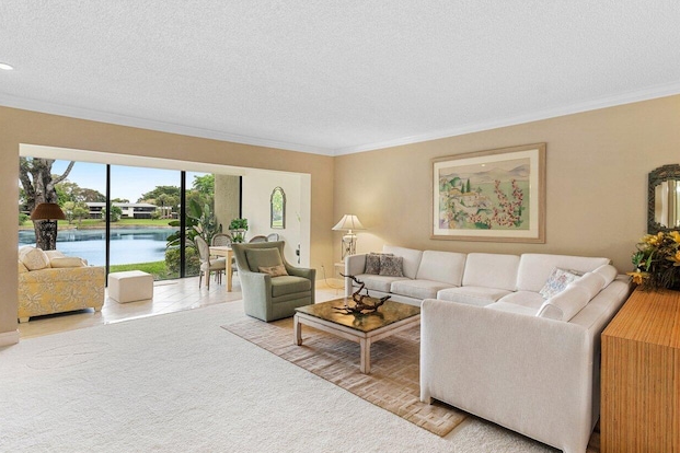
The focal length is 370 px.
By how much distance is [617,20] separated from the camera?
93.0 inches

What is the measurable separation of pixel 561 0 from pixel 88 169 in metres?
7.53

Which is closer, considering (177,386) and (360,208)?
(177,386)

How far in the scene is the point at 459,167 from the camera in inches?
205

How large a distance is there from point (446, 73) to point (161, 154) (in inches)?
146

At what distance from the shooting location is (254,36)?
2562 millimetres

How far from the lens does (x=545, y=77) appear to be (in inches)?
131

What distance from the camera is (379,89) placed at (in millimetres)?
3627

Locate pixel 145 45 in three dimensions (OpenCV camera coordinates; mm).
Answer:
(-1429, -1328, 2695)

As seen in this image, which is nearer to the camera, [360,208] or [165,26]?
[165,26]

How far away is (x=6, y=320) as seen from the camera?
150 inches

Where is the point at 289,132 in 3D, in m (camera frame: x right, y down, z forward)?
(-0.76, -1.41, 5.53)

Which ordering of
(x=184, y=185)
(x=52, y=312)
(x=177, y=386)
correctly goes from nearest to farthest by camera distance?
(x=177, y=386)
(x=52, y=312)
(x=184, y=185)

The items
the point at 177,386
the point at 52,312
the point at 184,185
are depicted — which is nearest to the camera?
the point at 177,386

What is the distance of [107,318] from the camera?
4.72 meters

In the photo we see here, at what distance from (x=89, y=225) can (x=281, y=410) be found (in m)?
6.24

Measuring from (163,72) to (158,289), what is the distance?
4.59 m

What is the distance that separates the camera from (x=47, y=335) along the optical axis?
160 inches

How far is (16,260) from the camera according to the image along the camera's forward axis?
3.91 meters

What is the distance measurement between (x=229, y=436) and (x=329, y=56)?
109 inches

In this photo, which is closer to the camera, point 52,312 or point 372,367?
point 372,367

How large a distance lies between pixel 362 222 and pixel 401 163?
1256 mm

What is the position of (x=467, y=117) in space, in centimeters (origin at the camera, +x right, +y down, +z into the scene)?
(162, -139, 469)
